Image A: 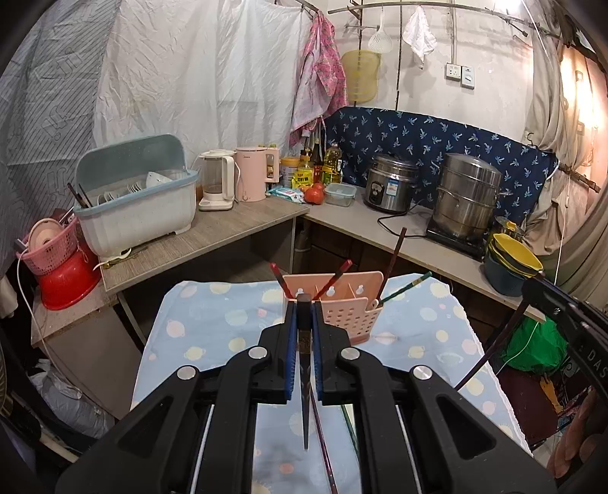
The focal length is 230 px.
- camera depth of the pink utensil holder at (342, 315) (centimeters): 39.1
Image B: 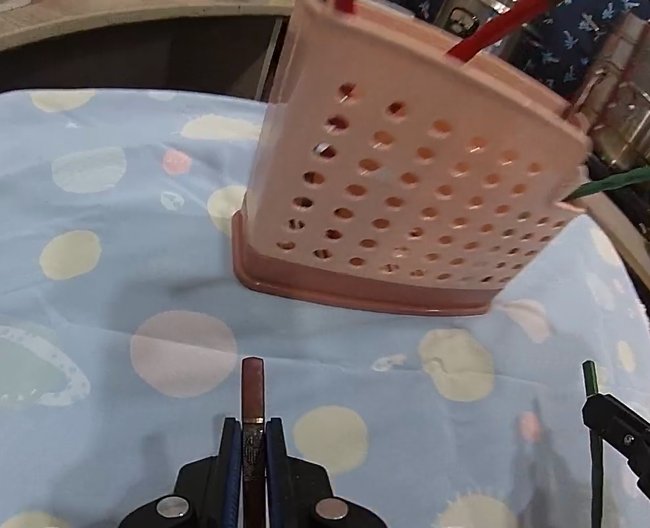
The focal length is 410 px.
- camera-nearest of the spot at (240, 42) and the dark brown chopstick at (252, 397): dark brown chopstick at (252, 397)
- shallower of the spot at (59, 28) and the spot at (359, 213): spot at (359, 213)
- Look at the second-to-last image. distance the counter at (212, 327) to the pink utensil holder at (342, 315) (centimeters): 27.4
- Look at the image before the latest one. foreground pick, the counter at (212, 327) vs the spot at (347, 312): spot at (347, 312)
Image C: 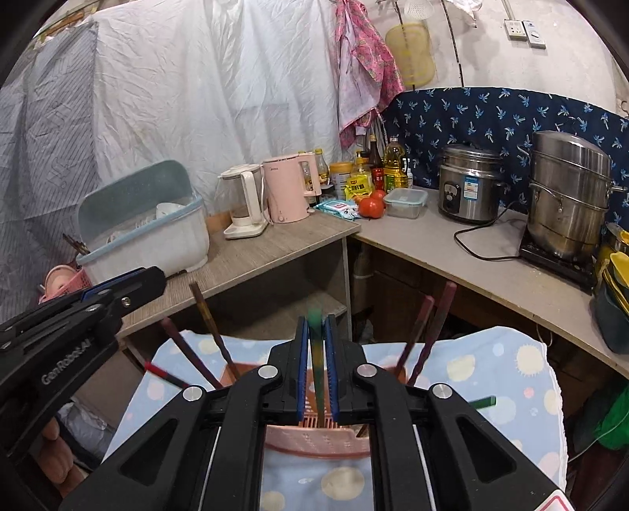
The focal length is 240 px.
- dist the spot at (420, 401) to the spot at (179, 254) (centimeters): 65.6
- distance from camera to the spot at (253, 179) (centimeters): 70.2
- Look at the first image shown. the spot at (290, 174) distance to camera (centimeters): 117.6
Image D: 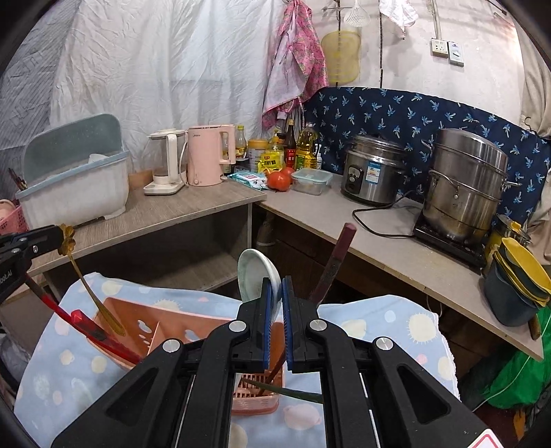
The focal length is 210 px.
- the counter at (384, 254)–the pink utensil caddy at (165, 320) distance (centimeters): 50.5
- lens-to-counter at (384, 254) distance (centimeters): 49.9
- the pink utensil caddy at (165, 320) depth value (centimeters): 17.6
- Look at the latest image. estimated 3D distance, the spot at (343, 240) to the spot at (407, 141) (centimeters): 99.1
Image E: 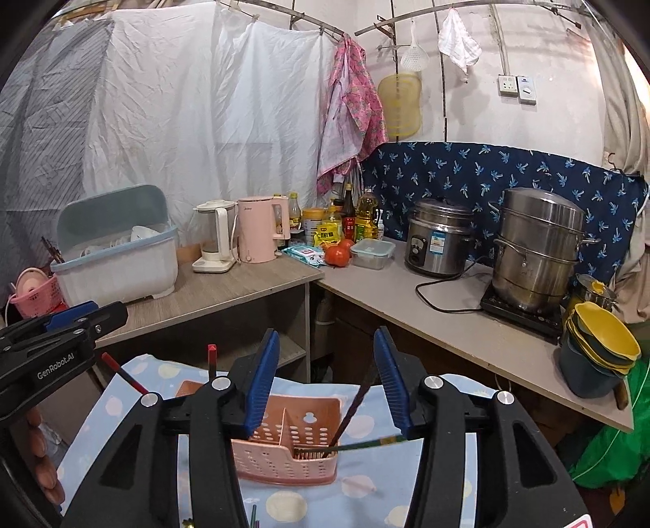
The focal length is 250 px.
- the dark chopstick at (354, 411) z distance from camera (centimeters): 21.3
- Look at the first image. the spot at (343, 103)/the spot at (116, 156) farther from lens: spot at (343, 103)
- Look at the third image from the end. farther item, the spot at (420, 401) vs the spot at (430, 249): spot at (430, 249)
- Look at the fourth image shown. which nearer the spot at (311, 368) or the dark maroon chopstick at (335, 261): spot at (311, 368)
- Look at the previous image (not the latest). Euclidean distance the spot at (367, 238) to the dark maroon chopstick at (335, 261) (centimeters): 49.1
